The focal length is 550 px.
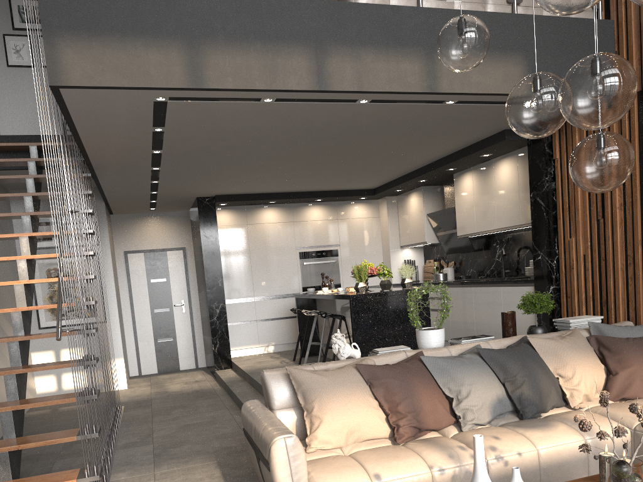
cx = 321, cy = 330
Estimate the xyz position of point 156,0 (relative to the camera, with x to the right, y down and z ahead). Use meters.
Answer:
(-1.03, -2.07, 3.45)

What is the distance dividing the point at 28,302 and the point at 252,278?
4107mm

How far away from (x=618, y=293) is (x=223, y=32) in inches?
149

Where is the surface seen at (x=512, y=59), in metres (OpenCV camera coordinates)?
(1.48, -2.09, 4.25)

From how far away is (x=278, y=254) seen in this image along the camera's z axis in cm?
861

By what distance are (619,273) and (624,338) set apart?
45.6 inches

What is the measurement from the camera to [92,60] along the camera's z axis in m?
3.36

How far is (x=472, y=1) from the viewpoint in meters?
4.20

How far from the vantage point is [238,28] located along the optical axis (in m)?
3.61

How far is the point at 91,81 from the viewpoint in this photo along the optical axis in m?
3.37

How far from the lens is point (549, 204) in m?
5.37

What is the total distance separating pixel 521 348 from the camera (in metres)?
3.68

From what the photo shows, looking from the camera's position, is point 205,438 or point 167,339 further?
point 167,339

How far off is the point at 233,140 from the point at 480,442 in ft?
12.8

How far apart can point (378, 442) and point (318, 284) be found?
582 cm

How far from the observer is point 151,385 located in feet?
26.5

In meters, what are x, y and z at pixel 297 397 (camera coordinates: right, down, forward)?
(-0.15, 0.41, 3.39)

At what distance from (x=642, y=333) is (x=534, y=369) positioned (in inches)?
39.5

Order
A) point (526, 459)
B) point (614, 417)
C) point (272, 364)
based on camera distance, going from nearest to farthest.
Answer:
point (526, 459), point (614, 417), point (272, 364)

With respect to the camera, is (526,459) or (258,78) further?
(258,78)

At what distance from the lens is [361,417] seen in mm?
3179

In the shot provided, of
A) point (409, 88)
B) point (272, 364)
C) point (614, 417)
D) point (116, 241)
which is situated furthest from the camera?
point (116, 241)
